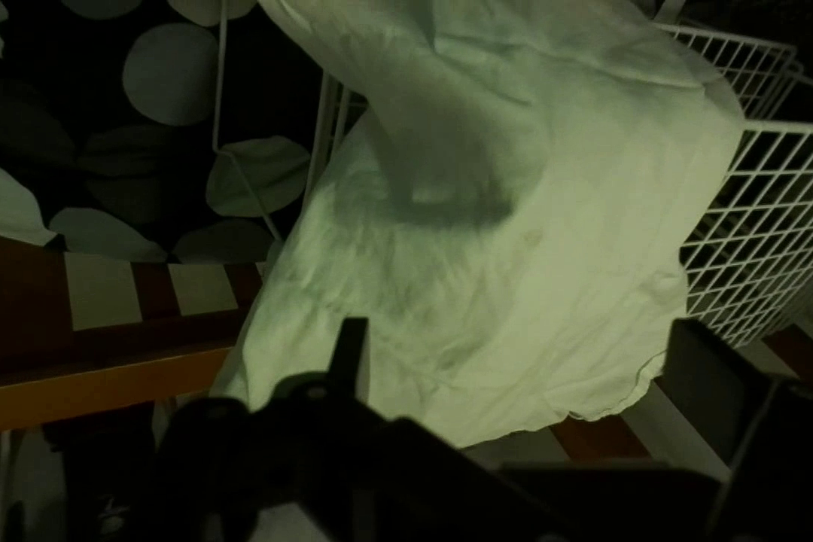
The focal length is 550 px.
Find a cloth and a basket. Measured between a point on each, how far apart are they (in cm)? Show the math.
Cloth: at (519, 183), depth ~ 23.5 cm
Basket: at (796, 215), depth ~ 41.6 cm
Gap across the image ~ 24.4 cm
Depth gap = 41.6 - 23.5 = 18.1 cm
Distance = sqrt(gap across the image**2 + depth gap**2) = sqrt(24.4**2 + 18.1**2) = 30.4 cm
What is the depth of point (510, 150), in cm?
23.2
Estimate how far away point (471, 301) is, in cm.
26.3
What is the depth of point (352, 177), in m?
0.294
